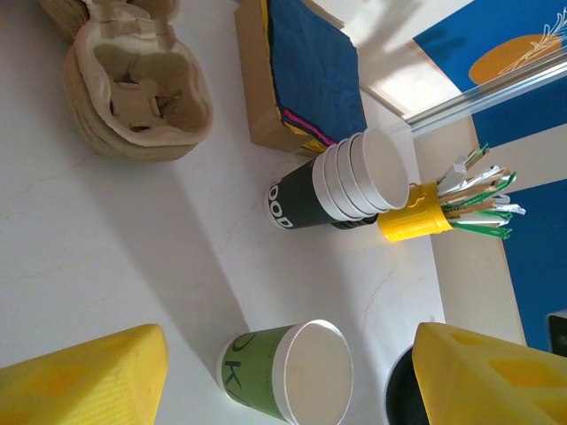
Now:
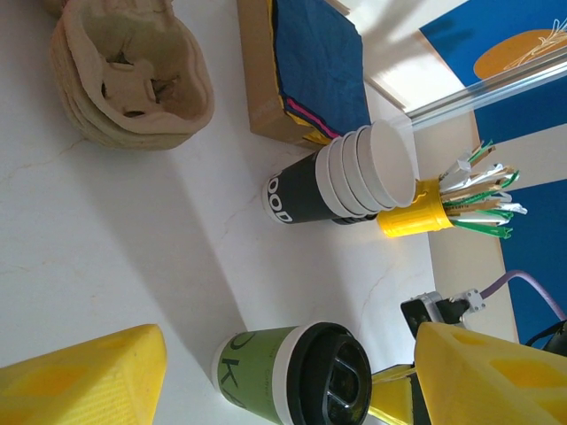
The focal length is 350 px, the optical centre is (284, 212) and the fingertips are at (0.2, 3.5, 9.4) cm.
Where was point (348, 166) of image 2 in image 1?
[343, 171]
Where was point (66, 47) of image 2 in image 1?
[78, 70]
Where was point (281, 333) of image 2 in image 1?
[278, 333]
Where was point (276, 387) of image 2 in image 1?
[276, 383]
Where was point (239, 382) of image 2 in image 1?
[242, 383]
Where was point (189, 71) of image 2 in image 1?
[190, 87]
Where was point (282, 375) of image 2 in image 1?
[281, 372]
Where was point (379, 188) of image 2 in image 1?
[373, 191]
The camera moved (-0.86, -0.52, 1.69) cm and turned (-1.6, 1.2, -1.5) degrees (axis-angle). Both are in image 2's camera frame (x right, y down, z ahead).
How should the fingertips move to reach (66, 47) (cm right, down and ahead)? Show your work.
In image 1: (78, 70)
Lens distortion: small
Corrected for the turn = (78, 70) rotated by (1.6, -1.2, 1.5) degrees = (69, 51)
Parallax in y = 51 − 47 = 4 px, too small to triangulate
Depth by eye ≈ 22.5 cm
Right of the camera ≈ -14.2 cm
Down from the camera ≈ -10.8 cm
Offset = (right, down, depth) − fingertips = (-14.2, -10.8, 22.5) − (0.2, 3.5, 9.4) = (-14.4, -14.3, 13.1) cm
Between the fingers? no
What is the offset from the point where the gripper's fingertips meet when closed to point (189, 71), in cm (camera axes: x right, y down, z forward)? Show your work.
In image 1: (190, 87)
Lens distortion: small
Corrected for the turn = (190, 87) rotated by (1.6, -1.2, 1.5) degrees = (185, 73)
Parallax in x = 185 − 189 = -4 px, too small to triangulate
Depth by eye ≈ 28.7 cm
Right of the camera ≈ -7.9 cm
Down from the camera ≈ -11.7 cm
Offset = (right, down, depth) − fingertips = (-7.9, -11.7, 28.7) − (0.2, 3.5, 9.4) = (-8.1, -15.2, 19.3) cm
Between the fingers? no
